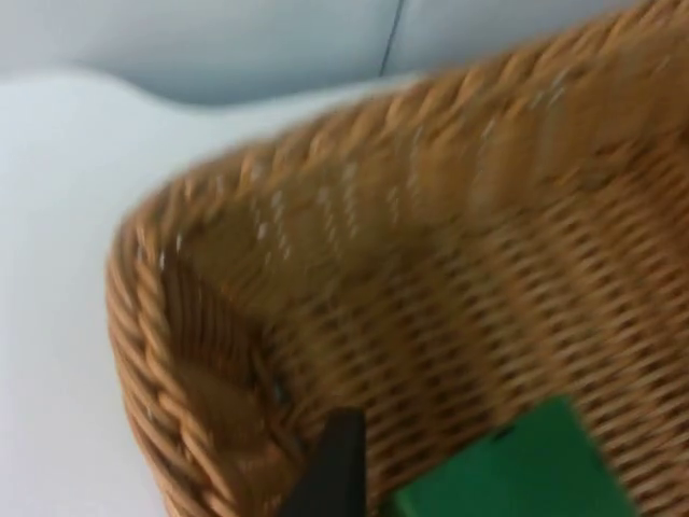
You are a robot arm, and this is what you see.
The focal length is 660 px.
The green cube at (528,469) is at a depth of 16 centimetres.
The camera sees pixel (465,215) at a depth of 22 centimetres.
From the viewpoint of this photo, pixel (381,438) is 21 centimetres away.
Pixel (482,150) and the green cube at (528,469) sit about 9 centimetres from each other.
